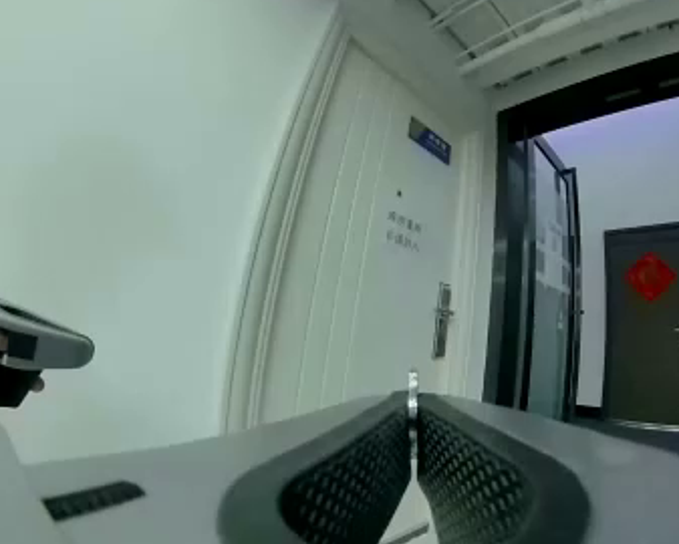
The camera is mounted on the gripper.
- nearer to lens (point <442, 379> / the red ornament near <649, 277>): point <442, 379>
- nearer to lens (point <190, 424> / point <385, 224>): point <190, 424>
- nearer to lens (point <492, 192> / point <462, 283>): point <462, 283>
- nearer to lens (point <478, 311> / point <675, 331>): point <478, 311>
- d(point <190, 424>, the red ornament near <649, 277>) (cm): 418
